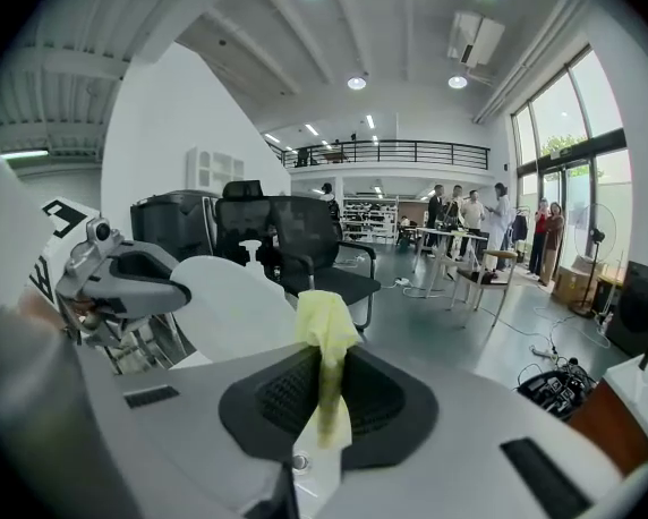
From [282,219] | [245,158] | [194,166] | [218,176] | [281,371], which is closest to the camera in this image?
[281,371]

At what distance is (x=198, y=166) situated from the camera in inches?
76.30

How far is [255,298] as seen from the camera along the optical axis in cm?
11.9

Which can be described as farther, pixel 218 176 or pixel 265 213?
pixel 218 176

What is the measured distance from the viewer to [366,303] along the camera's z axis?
1681 mm

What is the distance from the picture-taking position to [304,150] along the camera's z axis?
5.886 metres

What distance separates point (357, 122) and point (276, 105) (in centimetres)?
309.4

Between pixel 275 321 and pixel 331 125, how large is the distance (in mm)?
7276

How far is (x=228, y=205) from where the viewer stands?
51.60 inches

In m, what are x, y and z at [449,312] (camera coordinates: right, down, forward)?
(1.232, 0.530, 1.411)

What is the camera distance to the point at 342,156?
17.938ft

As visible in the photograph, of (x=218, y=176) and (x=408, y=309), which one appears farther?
(x=218, y=176)

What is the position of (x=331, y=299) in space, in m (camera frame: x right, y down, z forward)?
(0.005, 0.028, 0.115)

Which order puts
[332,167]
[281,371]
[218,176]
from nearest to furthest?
[281,371], [218,176], [332,167]

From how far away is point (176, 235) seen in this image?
3.383ft

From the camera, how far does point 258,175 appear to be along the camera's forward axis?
322.4cm

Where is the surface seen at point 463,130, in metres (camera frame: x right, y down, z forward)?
(4.554, -4.273, 3.772)

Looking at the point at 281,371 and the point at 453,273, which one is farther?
the point at 453,273

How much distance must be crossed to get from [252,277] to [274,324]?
4.1cm

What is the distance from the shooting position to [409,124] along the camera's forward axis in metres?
4.402

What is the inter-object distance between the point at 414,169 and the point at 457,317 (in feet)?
16.477

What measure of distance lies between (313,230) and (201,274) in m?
1.077

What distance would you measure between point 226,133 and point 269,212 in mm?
2339
